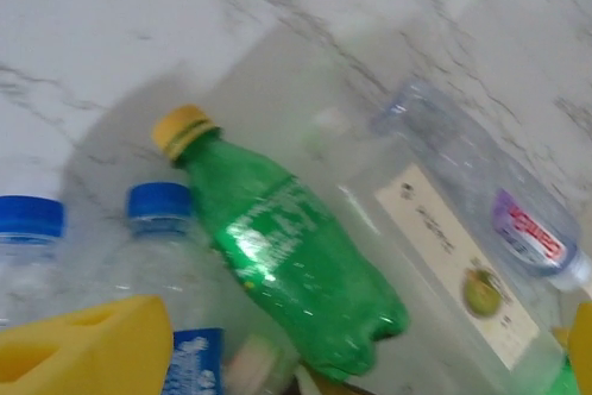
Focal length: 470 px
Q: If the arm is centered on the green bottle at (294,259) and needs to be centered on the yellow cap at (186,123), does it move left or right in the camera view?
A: left
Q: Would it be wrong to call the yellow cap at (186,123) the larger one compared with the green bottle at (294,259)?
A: yes
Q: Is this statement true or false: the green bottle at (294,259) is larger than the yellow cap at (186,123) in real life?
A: true
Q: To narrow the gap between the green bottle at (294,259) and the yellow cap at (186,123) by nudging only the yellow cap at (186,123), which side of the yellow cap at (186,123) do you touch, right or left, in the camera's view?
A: left
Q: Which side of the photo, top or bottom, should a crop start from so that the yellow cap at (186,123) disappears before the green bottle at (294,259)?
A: top
